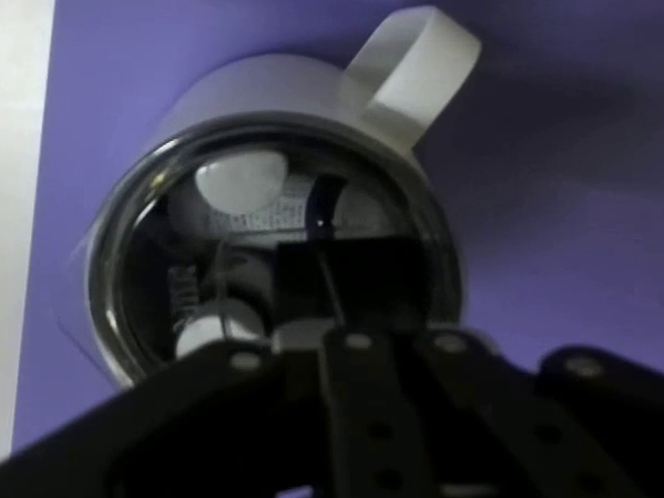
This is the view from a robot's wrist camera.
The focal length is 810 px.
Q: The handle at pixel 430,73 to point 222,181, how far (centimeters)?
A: It comes to 5.3 cm.
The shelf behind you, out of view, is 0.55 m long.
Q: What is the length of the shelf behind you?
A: The shelf behind me is 0.55 m long.
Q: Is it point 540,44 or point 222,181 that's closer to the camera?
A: Should be point 222,181.
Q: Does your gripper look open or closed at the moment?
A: I can't tell for sure.
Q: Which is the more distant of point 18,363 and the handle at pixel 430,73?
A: Point 18,363 sits farther back.
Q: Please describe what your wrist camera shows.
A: A white mug with a handle and a shiny rim is seen from above on a purple surface, with several small items inside, including ones with white ends. My dark gripper covers much of the bottom of the view. A strip of pale surface shows along the left edge.
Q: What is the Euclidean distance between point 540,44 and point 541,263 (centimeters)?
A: roughly 7.4 cm
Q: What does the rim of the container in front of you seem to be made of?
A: The rim looks like shiny metal.
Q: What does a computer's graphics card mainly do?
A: It processes and produces the images shown on the screen.
